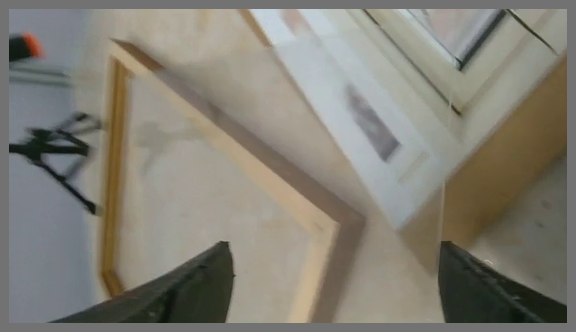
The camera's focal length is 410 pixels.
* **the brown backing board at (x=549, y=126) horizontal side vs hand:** right
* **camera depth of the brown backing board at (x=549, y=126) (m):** 0.134
